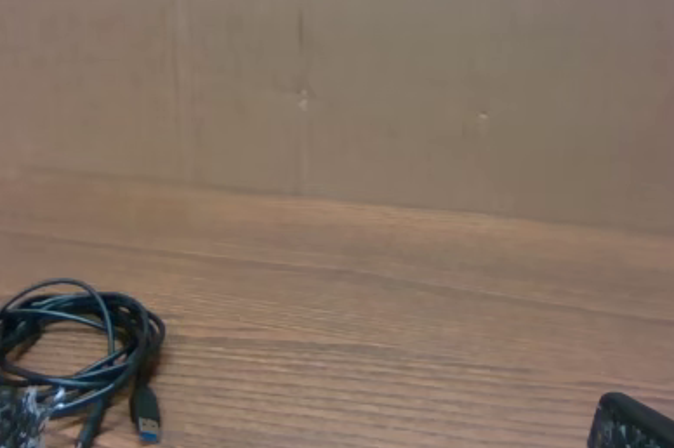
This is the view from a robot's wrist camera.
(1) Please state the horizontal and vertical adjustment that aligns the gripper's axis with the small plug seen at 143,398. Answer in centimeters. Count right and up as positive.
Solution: -11.0, -17.9
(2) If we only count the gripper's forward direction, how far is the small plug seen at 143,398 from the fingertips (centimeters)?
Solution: 19.7
